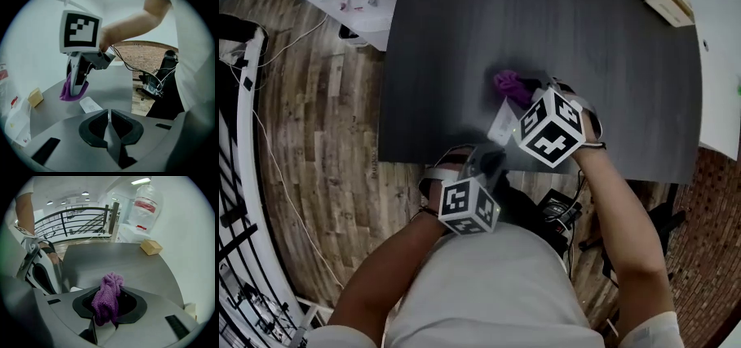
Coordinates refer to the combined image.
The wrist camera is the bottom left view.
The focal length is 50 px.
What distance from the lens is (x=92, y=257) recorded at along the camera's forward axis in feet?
0.804

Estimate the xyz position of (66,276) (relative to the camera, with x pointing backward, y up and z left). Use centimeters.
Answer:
(-16.5, -6.2, 17.7)

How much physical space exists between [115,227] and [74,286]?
370.1cm

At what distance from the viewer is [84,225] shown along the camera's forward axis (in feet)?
5.330

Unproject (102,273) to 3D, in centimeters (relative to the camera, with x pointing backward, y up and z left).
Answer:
(-20.3, -5.1, 2.9)

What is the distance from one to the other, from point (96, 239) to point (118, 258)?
1778 mm

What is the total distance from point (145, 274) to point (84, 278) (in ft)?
0.972

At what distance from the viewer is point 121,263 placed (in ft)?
0.826

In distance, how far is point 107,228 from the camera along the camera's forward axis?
6.423ft

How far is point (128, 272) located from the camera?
0.226 meters

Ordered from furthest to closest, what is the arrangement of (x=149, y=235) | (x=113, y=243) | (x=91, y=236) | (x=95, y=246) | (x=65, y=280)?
1. (x=91, y=236)
2. (x=149, y=235)
3. (x=113, y=243)
4. (x=95, y=246)
5. (x=65, y=280)

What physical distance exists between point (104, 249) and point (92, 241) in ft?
5.171

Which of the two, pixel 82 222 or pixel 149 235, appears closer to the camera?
pixel 149 235

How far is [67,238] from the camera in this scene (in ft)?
4.834

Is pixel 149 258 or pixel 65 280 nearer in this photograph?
pixel 65 280

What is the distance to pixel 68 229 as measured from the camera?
170.5 cm

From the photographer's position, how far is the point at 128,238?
17.45 inches

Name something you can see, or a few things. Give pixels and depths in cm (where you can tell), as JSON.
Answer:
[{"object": "purple cloth", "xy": [106, 302]}, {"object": "small tan box", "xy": [151, 247], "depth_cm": 30.1}]
